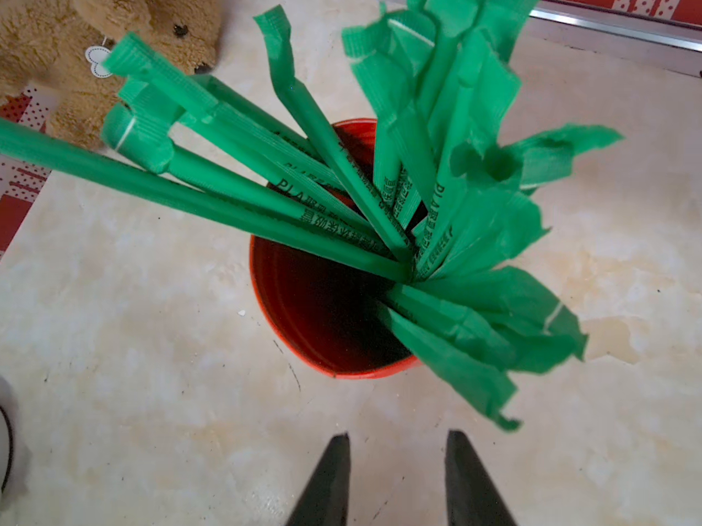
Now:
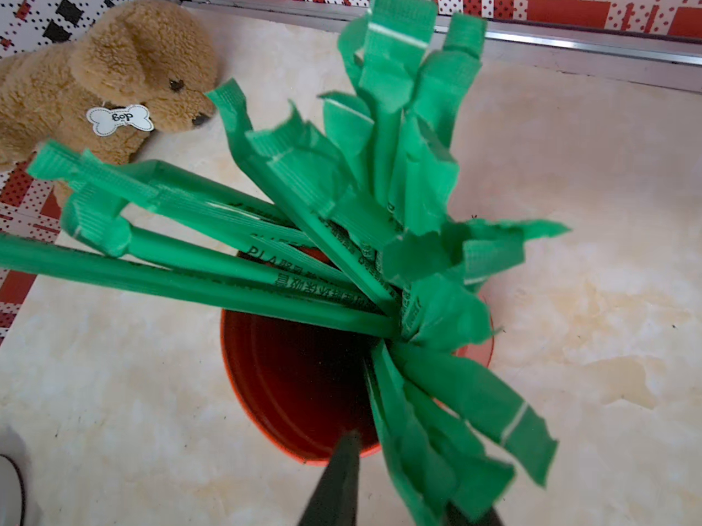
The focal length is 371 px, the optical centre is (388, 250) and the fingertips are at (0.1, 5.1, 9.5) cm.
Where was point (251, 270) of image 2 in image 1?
[280, 203]
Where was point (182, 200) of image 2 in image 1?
[235, 115]
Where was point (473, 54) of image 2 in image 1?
out of view
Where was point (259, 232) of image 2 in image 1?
[293, 163]
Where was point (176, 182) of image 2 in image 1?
[226, 100]
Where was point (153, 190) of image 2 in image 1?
[213, 99]
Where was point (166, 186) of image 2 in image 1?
[220, 100]
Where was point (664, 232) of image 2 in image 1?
[655, 205]
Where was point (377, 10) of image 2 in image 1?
out of view
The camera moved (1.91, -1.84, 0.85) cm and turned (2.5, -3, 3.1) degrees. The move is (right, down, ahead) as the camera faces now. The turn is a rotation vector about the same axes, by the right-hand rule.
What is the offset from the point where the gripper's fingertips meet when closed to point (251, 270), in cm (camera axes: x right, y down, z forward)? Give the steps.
In image 1: (280, 203)
Lens distortion: small
Corrected for the turn = (280, 203) rotated by (-2.5, 3, -3.1) degrees = (299, 225)
Disparity in x = 299 − 251 = 48 px
Pixels from centre = 299 − 388 = -89 px
Depth = (focal length × move right − pixels from centre × move ahead) ÷ disparity = (371 × 1.91 − (-89) × 0.85) ÷ 48 = (708.61 − (-75.65)) ÷ 48 = 784.26 ÷ 48 = 16.3 cm
Right of the camera = (x − centre x) × depth ÷ focal length = (251 − 388) × 16.3 ÷ 371 = -6.0 cm
Down from the camera = (y − centre y) × depth ÷ focal length = (270 − 250) × 16.3 ÷ 371 = 0.9 cm
Offset = (right, down, depth) − fingertips = (-6.0, 0.9, 16.3) − (0.1, 5.1, 9.5) = (-6.1, -4.2, 6.8) cm
Between the fingers? no
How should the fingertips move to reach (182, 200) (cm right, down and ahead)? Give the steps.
In image 1: (235, 115)
Lens distortion: small
Corrected for the turn = (235, 115) rotated by (-2.5, 3, -3.1) degrees = (253, 143)
Disparity in x = 253 − 182 = 71 px
Pixels from centre = 253 − 388 = -135 px
Depth = (focal length × move right − pixels from centre × move ahead) ÷ disparity = (371 × 1.91 − (-135) × 0.85) ÷ 71 = (708.61 − (-114.75)) ÷ 71 = 823.36 ÷ 71 = 11.6 cm
Right of the camera = (x − centre x) × depth ÷ focal length = (182 − 388) × 11.6 ÷ 371 = -6.4 cm
Down from the camera = (y − centre y) × depth ÷ focal length = (200 − 250) × 11.6 ÷ 371 = -1.6 cm
Offset = (right, down, depth) − fingertips = (-6.4, -1.6, 11.6) − (0.1, 5.1, 9.5) = (-6.5, -6.7, 2.1) cm
Between the fingers? no
